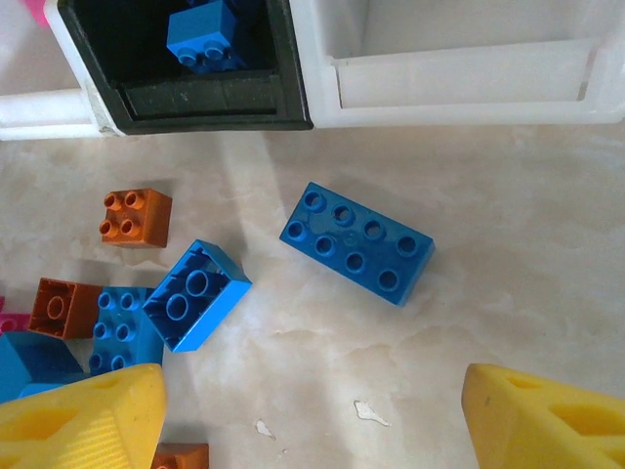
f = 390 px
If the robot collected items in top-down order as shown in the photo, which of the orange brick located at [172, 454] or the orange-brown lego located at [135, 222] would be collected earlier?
The orange-brown lego.
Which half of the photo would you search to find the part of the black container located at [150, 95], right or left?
Left.
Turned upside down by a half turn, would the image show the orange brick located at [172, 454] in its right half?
Yes.
